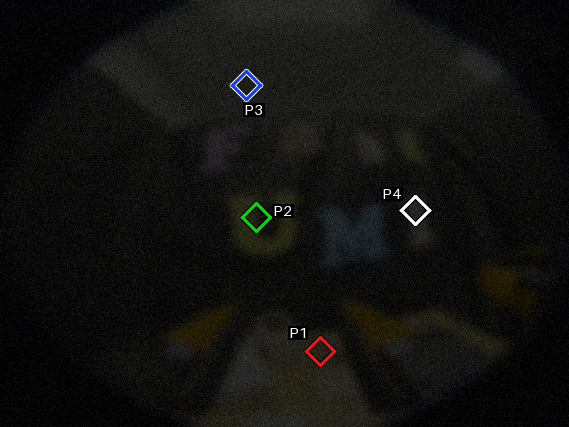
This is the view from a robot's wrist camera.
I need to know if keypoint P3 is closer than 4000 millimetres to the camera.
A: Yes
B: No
A
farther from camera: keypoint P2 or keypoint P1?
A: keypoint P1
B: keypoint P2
B
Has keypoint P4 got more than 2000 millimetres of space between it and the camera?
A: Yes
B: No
B
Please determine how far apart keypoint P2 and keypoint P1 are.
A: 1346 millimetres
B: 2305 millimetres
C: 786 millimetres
C
